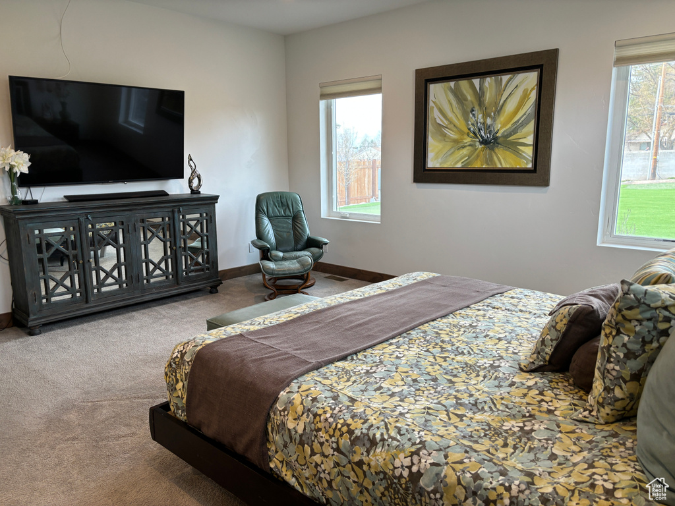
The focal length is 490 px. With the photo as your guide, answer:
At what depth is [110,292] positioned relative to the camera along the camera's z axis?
4223mm

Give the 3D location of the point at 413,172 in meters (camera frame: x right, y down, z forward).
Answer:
(0.75, -0.80, 4.88)

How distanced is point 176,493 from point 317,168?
4224 mm

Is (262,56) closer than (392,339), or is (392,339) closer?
(392,339)

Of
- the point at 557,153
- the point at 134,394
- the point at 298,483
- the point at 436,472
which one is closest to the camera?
the point at 436,472

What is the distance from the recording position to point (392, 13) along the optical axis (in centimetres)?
479

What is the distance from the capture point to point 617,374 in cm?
140

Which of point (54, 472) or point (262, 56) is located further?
point (262, 56)

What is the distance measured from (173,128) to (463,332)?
3723mm

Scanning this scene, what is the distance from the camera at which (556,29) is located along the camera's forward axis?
3.82 meters

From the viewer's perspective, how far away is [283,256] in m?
5.00

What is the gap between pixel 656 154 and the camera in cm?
360

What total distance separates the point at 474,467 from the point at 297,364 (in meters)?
0.78

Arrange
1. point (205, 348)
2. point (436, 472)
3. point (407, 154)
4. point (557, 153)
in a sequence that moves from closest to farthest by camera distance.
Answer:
point (436, 472) → point (205, 348) → point (557, 153) → point (407, 154)

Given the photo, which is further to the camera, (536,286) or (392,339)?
(536,286)

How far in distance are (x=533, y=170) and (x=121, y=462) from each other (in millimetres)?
3587

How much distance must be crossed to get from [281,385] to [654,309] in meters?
1.16

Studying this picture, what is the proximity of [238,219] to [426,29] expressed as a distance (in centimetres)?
281

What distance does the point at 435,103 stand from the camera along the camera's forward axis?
461 centimetres

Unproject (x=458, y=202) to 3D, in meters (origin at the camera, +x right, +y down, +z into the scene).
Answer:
(1.13, -0.47, 4.61)

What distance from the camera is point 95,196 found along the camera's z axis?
4293 millimetres

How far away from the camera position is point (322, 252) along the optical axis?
507cm

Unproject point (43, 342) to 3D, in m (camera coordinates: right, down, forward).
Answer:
(-2.20, 0.67, 3.70)
